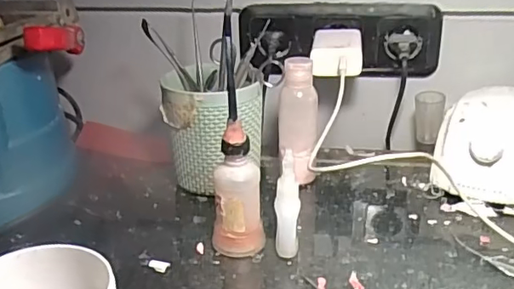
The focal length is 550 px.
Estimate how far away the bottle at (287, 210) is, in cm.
43.1
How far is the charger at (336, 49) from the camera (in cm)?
57.6
